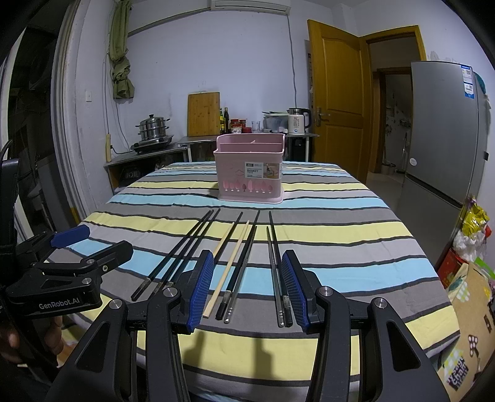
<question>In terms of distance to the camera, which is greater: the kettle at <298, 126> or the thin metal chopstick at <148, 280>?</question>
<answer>The kettle is further away.</answer>
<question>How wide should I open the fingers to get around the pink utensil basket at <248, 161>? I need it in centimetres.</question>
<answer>Maybe 14 centimetres.</answer>
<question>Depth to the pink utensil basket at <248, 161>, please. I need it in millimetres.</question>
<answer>It's about 375 millimetres away.</answer>
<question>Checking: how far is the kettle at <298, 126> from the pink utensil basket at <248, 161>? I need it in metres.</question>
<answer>My estimate is 1.29 metres.</answer>
